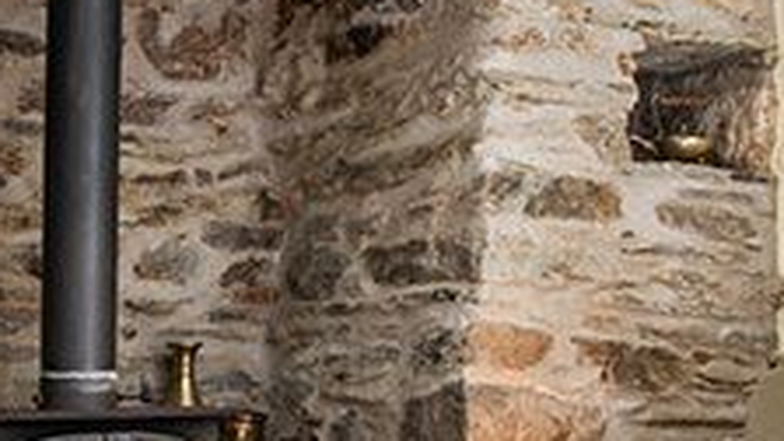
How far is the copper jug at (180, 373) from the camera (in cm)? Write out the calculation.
Endpoints: (183, 339), (180, 407)
Real span ≈ 18.0 cm
Span in the image = √((183 - 180)² + (407 - 339)²) = 68 px
Focal length ≈ 1350 px
Distance from the camera = focal length · real span / span in the image = 1350 · 18.0 / 68 = 357.4 cm
